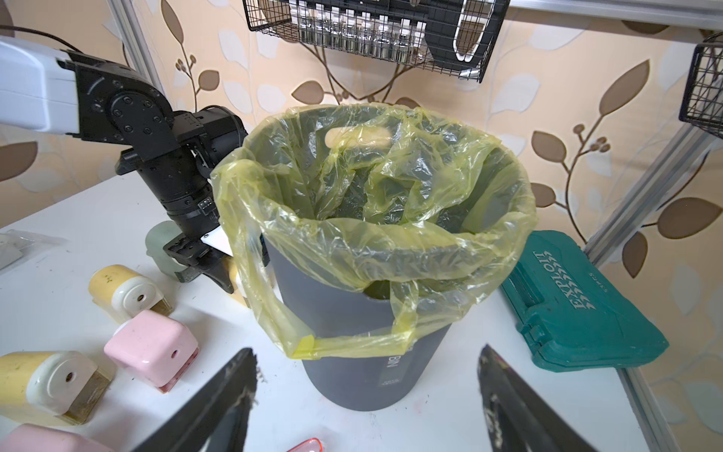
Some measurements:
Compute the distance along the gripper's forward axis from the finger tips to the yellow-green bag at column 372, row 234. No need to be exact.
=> 5 centimetres.
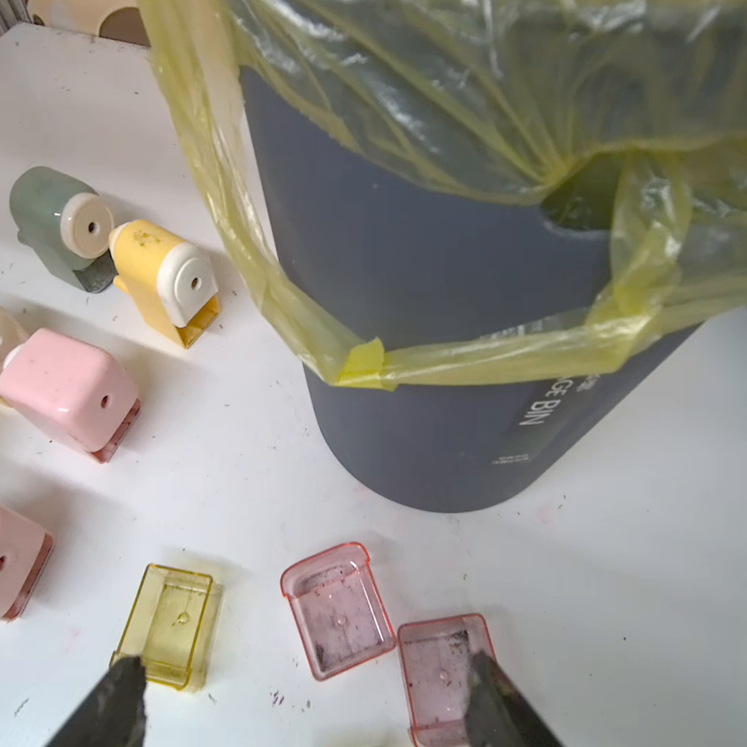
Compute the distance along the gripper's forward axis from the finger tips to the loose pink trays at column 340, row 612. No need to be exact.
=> 16 centimetres.
